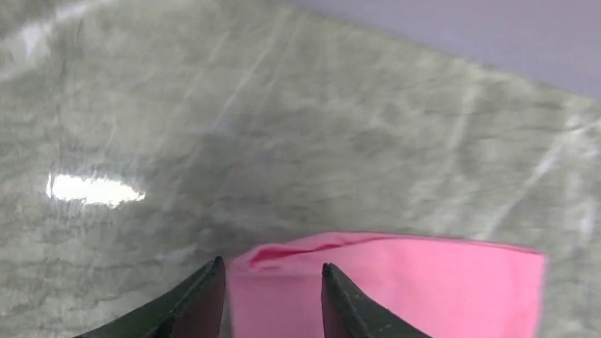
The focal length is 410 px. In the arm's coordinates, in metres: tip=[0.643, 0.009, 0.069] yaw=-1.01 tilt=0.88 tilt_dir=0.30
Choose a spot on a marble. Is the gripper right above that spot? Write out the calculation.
Marble: at (157, 121)
Where the gripper would land: (247, 256)
Offset right in the image ~ -0.041 m
Offset up in the image ~ 0.059 m
Image right, in the arm's axes = (cos(yaw), sin(yaw)) = (cos(-1.01), sin(-1.01)) = (0.532, -0.847)
Image up, in the arm's axes = (-sin(yaw), cos(yaw)) = (0.847, 0.532)
Move = offset right * image right + offset up * image up = -0.041 * (0.532, -0.847) + 0.059 * (0.847, 0.532) = (0.028, 0.066) m
Target = tip + move = (0.643, 0.009) + (0.028, 0.066) = (0.671, 0.075) m
Distance to move = sqrt(0.028**2 + 0.066**2) = 0.072 m
Lined up (within 0.02 m)? 0.072 >= 0.02, so no
